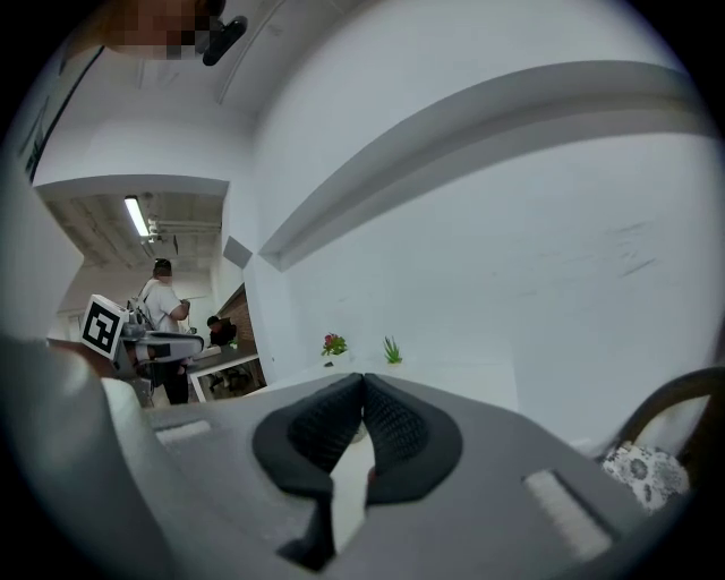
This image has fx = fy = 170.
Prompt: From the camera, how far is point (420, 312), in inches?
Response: 22.4 in.

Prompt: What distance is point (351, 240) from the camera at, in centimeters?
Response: 73.8 cm.

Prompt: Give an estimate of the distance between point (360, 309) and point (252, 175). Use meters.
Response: 1.468 m.

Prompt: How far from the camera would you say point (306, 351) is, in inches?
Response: 43.0 in.

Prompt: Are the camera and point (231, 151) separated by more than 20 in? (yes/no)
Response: Yes.

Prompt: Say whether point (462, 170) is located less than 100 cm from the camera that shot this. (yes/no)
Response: Yes.

